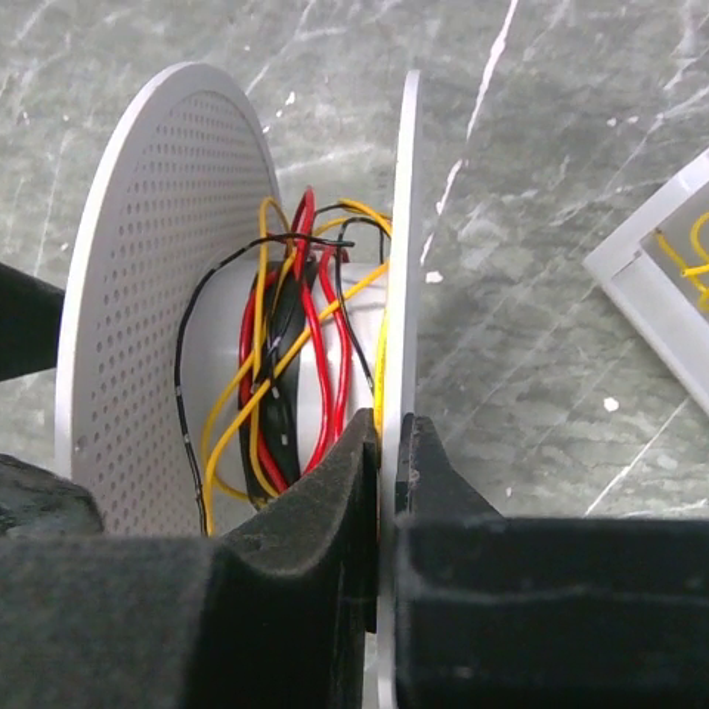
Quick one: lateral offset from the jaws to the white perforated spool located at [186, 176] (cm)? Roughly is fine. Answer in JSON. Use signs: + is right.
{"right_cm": -6}
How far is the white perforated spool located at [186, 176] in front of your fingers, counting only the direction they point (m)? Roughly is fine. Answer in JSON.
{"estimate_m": 0.06}
